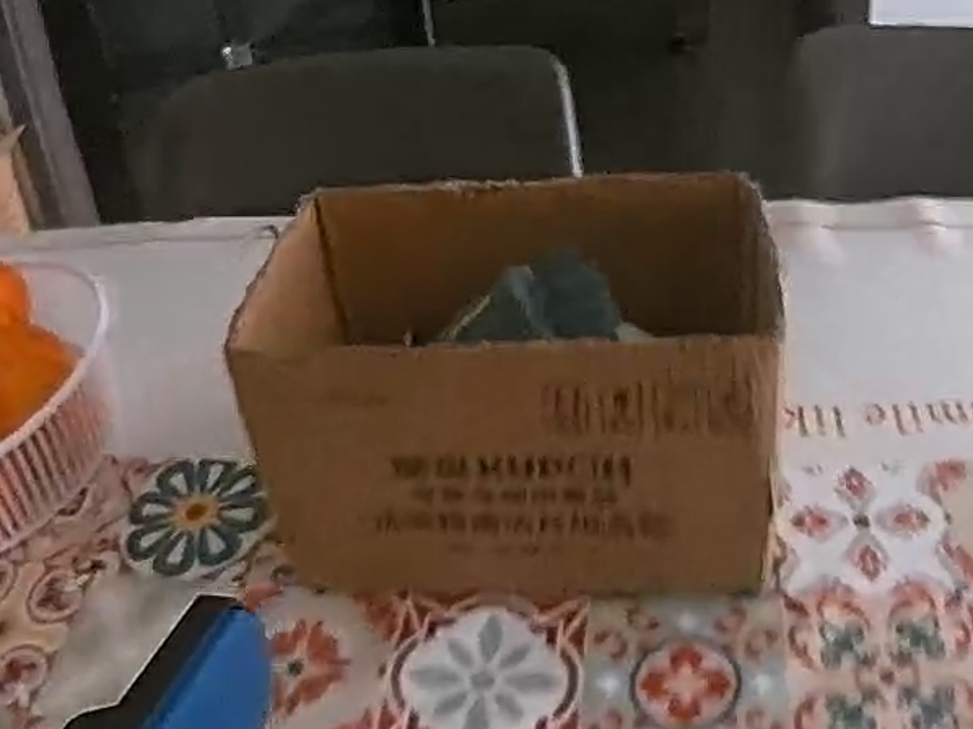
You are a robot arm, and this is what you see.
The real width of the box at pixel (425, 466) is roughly 228 millimeters.
